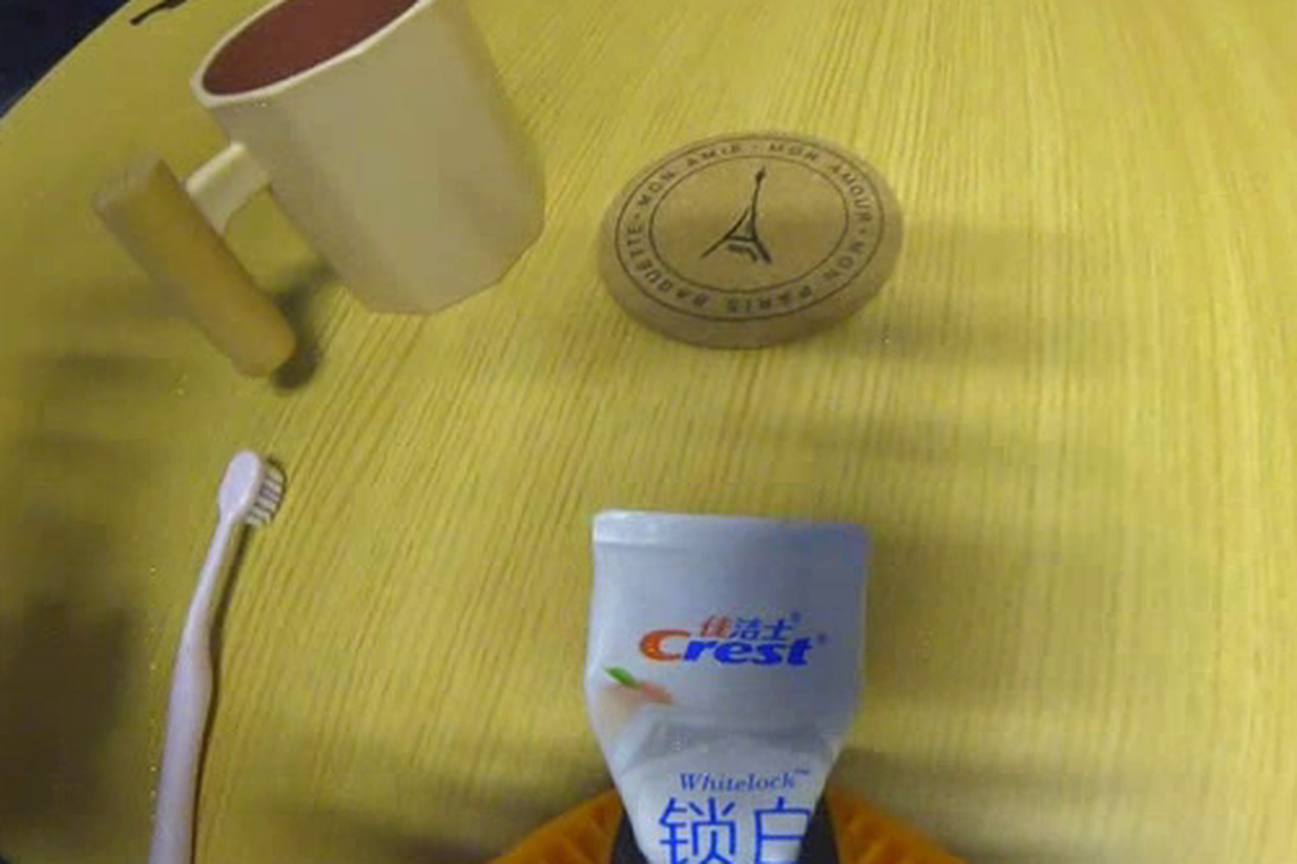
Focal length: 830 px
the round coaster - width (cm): 9.5
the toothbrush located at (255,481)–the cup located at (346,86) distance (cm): 13.3
